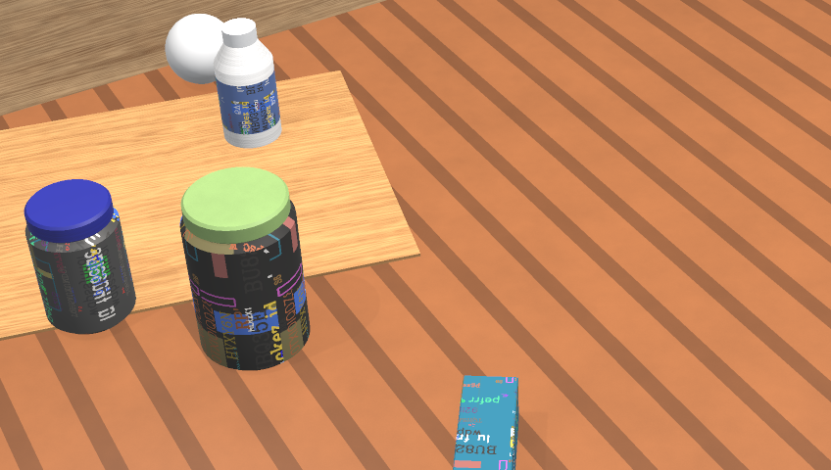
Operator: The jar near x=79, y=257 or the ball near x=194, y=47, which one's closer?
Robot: The jar
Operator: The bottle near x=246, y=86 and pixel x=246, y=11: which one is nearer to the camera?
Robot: The bottle near x=246, y=86
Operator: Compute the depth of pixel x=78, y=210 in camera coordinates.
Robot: 1.1 m
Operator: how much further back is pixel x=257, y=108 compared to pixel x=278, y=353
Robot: 0.2 m
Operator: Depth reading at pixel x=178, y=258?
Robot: 1.2 m
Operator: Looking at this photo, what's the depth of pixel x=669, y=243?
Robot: 1.2 m
